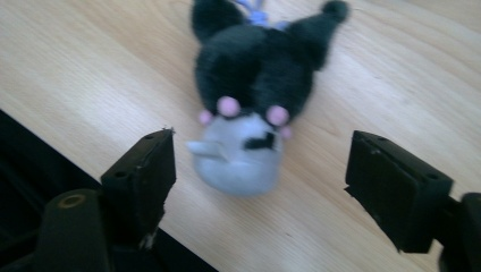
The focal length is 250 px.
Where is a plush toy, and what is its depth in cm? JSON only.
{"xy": [259, 60], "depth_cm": 13.2}
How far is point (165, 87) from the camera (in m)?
0.179
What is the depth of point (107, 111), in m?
0.181
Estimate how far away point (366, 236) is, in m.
0.179
